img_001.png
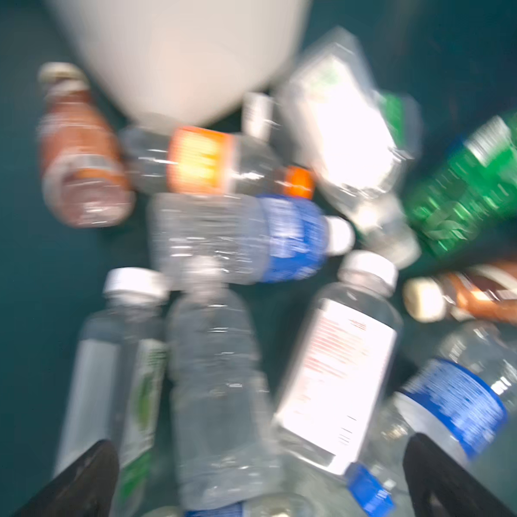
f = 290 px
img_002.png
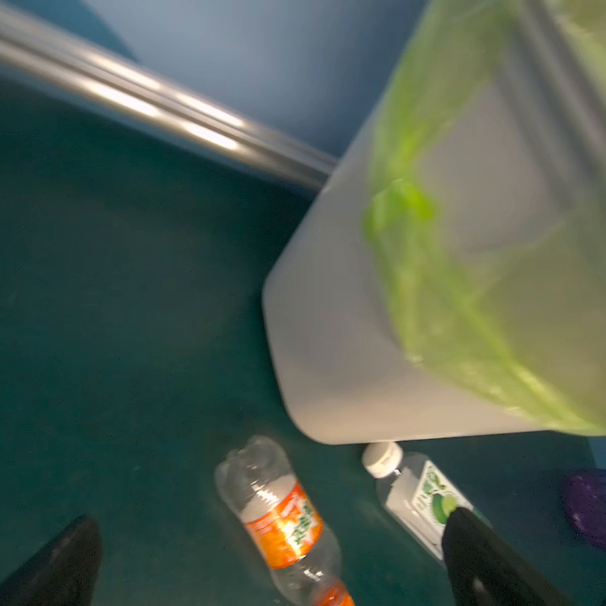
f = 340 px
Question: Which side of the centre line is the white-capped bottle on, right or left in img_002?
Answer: right

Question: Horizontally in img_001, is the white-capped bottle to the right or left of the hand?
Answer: left

